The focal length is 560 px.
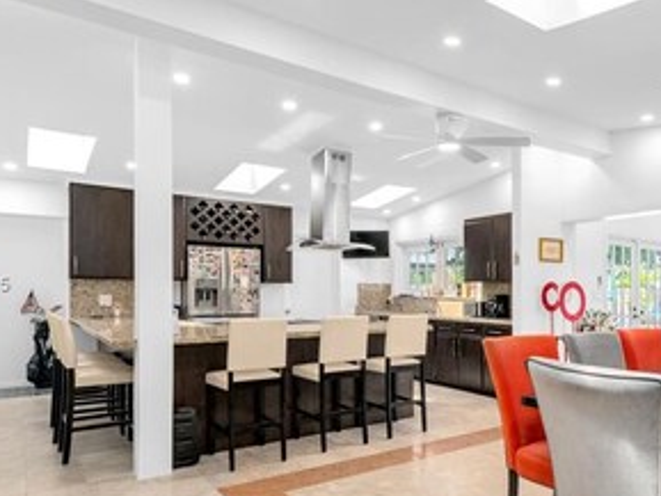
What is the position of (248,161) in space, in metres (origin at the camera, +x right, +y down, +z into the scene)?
(-0.85, -0.99, 7.05)

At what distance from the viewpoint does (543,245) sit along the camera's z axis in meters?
5.57

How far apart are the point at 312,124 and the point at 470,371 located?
10.8ft

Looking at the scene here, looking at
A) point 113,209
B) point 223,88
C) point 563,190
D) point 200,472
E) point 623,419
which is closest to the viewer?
point 623,419

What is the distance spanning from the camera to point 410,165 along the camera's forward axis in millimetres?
7280

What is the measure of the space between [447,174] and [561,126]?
2.85m

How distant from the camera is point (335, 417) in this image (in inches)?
192

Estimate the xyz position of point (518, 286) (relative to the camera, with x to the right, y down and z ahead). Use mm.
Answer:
(1930, 400, 5436)

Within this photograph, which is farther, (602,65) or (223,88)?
(223,88)

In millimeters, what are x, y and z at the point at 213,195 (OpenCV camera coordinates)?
(-1542, -719, 8765)

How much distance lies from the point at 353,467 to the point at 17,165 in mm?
5527

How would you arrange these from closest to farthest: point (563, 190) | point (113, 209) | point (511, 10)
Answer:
point (511, 10) → point (563, 190) → point (113, 209)

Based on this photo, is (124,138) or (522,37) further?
(124,138)

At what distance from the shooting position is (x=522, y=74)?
4121 mm

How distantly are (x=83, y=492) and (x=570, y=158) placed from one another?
5.17m

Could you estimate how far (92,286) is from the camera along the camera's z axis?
728 cm

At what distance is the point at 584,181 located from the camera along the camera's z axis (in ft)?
18.4

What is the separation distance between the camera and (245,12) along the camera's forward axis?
11.6 feet

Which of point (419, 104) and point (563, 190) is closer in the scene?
point (419, 104)

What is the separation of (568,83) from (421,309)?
196 inches

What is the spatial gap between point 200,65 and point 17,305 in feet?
17.1

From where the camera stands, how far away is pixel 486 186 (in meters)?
8.13

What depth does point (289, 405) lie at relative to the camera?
4675 millimetres
